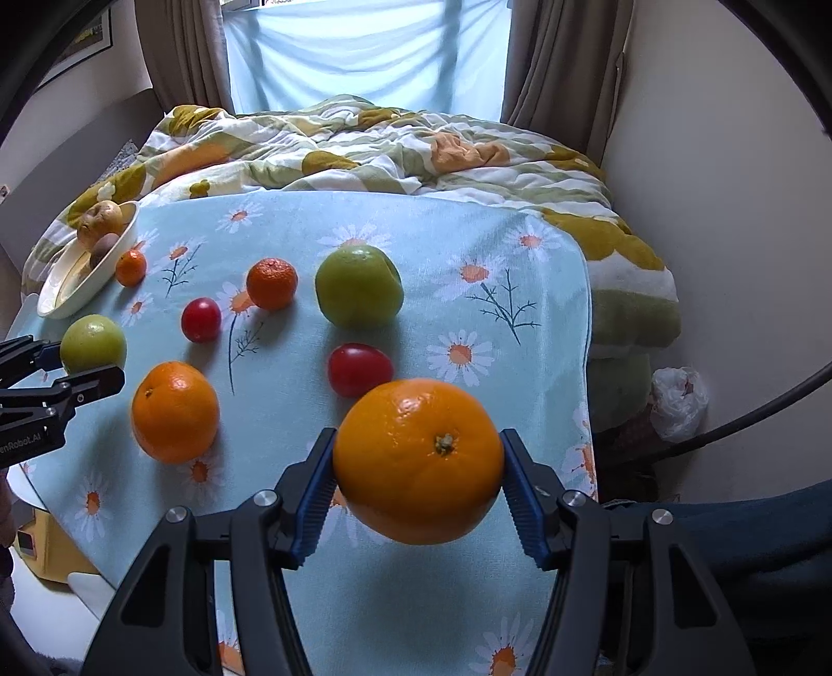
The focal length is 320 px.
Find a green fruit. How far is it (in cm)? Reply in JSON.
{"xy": [359, 289], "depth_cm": 16.7}
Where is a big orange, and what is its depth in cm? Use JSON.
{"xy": [417, 454], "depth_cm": 8.6}
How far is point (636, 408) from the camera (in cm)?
49.3
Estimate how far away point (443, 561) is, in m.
0.13
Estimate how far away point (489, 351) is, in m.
0.20
